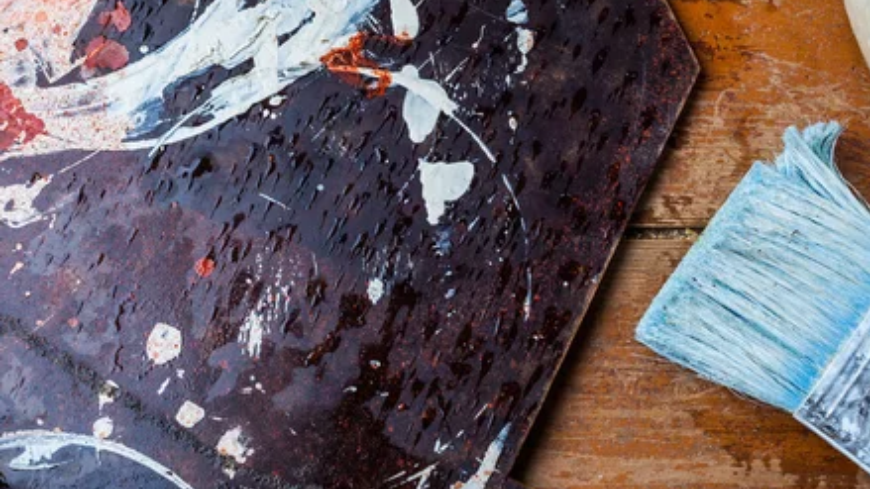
Quick one: depth of the brush bristle?
1) 8.9 inches
2) 5.2 inches
3) 15.3 inches
4) 26.4 inches
4)
What's the range from the camera to the spot at pixel (627, 8)?
1) 125.9 inches
2) 28.1 inches
3) 13.3 inches
4) 59.5 inches
2)
Looking at this photo, what's the depth of the spot at pixel (821, 246)?
1) 49.9 inches
2) 7.5 inches
3) 14.1 inches
4) 26.5 inches
4)
